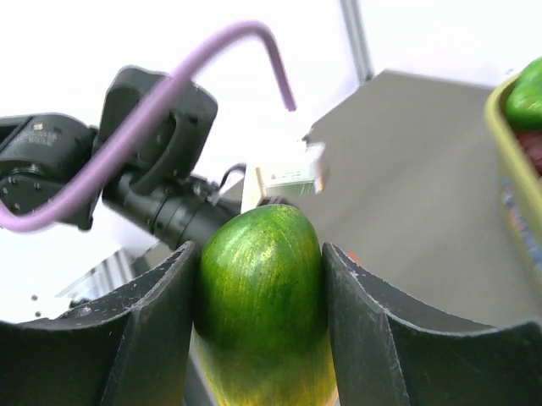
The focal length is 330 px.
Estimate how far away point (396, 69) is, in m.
0.776
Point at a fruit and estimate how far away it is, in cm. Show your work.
Location: (260, 317)
Endpoints: (194, 316), (325, 302)
Apparent span = √((325 − 194)² + (316 − 302)²) = 132 px
Actual span ≈ 4.8 cm
Depth = focal length × actual span / apparent span = 330 × 4.8 / 132 = 12.0 cm
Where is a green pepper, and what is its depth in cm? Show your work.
Location: (523, 103)
Endpoints: (523, 69), (523, 128)
Apparent span = 128 − 69 = 59 px
Actual span ≈ 6.0 cm
Depth = focal length × actual span / apparent span = 330 × 6.0 / 59 = 33.6 cm
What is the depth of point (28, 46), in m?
0.507
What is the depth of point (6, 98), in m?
0.519
